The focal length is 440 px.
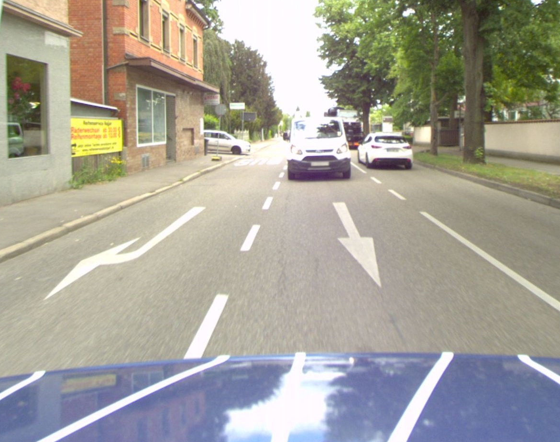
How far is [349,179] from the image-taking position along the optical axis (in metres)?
14.0

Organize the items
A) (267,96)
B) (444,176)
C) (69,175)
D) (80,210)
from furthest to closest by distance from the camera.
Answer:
(267,96), (444,176), (69,175), (80,210)

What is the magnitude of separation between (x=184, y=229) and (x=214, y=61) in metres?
28.5

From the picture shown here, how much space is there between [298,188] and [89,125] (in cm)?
605

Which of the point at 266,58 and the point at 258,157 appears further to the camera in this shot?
the point at 266,58

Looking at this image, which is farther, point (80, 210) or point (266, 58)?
point (266, 58)

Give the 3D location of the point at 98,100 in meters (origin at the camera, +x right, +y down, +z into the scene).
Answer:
(-5.92, -3.94, 14.00)

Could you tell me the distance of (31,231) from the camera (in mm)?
7528

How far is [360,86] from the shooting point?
4101 cm

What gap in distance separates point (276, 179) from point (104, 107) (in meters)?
6.02

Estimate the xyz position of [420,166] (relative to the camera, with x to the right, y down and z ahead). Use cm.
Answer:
(619, -243, 1891)

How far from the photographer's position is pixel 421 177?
14.9 metres

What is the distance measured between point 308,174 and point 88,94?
768cm

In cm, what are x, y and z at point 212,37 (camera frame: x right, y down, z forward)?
(-558, -1491, 3379)

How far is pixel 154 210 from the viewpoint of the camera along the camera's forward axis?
9803 mm

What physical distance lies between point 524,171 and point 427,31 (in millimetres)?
10392

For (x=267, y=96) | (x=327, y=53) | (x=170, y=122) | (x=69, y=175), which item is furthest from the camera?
(x=267, y=96)

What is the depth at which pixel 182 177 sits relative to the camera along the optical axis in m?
15.0

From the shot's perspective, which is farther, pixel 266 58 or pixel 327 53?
pixel 266 58

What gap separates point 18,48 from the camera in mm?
8613

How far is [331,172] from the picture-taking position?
43.5 ft

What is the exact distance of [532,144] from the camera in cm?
1869

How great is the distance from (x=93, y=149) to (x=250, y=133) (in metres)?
34.8
